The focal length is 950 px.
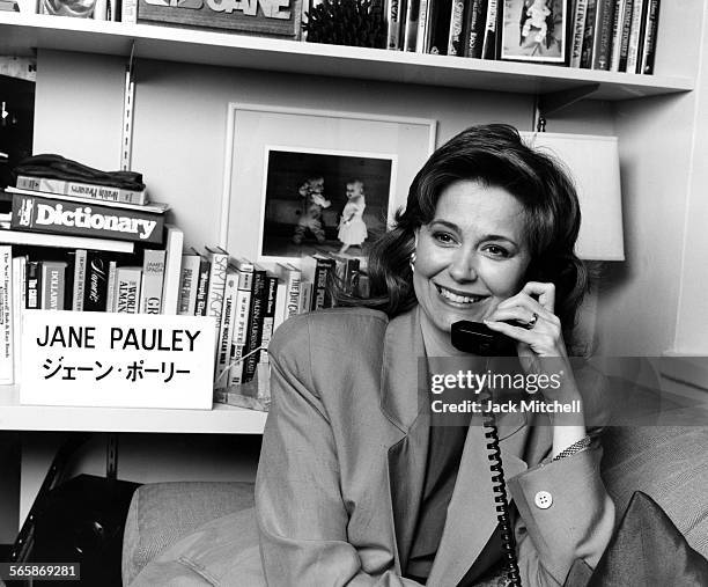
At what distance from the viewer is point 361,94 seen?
217 centimetres

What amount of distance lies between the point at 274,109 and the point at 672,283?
3.13ft

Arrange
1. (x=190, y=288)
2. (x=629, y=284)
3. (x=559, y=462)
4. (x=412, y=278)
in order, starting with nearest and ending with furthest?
(x=559, y=462), (x=412, y=278), (x=190, y=288), (x=629, y=284)

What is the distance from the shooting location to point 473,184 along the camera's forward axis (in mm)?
1388

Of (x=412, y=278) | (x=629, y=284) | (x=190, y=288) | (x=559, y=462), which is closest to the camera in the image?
(x=559, y=462)

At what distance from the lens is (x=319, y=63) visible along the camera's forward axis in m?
1.94

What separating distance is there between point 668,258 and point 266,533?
4.07 feet

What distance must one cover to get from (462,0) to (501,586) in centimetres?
119

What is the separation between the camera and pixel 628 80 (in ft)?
6.56

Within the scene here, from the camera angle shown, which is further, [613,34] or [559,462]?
[613,34]

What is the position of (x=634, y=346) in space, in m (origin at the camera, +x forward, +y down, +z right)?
(2.21, 0.12, 0.65)

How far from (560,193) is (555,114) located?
869 mm

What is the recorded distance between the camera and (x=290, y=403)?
1350mm

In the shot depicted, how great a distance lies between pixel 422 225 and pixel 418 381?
240 mm

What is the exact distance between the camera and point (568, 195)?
1470mm

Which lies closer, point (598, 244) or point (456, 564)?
point (456, 564)

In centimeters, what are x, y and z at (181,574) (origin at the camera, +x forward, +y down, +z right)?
(130, 38, -24)

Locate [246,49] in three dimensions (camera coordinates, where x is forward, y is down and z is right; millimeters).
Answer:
(1809, -462, -203)

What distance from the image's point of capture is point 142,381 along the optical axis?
1748 millimetres

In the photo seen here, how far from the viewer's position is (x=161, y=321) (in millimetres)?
1748

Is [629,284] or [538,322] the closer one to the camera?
[538,322]

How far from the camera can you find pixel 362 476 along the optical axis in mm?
1305

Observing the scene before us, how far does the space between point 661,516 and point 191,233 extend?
4.47ft
